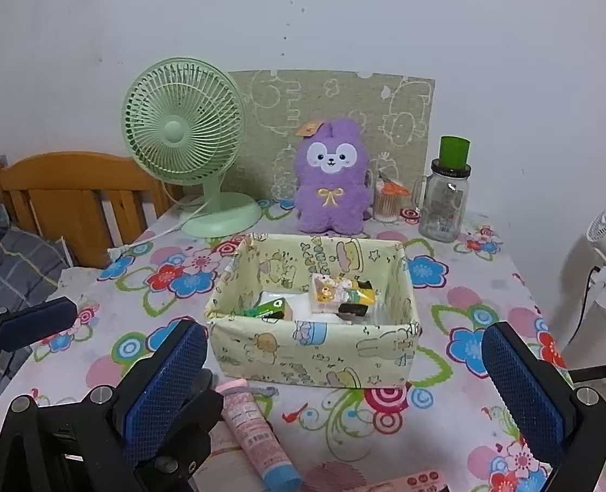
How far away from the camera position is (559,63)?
0.461 m

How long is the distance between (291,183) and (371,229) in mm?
216

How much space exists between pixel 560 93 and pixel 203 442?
2.629 ft

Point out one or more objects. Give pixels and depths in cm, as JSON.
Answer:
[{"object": "pink tube", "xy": [257, 437], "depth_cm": 25.9}, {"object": "pale yellow fabric box", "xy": [314, 354], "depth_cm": 29.1}, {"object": "cartoon-print pack", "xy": [334, 291], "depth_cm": 38.3}, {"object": "green tissue pack", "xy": [272, 309], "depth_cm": 36.9}]

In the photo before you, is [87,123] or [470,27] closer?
[470,27]

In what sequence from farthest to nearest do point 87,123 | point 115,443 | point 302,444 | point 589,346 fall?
point 589,346 → point 87,123 → point 302,444 → point 115,443

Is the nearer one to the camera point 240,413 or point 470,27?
point 240,413

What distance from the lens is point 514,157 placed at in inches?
23.32

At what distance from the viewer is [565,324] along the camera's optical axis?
783 millimetres

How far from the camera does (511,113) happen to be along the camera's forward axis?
0.548m

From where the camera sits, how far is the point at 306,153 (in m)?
0.607

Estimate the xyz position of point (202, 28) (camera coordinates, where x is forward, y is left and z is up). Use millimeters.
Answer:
(577, 229, 454)

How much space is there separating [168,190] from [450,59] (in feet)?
2.254

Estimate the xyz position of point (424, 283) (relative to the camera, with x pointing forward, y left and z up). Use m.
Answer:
(0.476, -0.182, -0.058)

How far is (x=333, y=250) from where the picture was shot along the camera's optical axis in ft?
1.352

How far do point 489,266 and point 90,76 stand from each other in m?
1.023

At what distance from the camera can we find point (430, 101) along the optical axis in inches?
22.81

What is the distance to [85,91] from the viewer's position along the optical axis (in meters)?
0.686
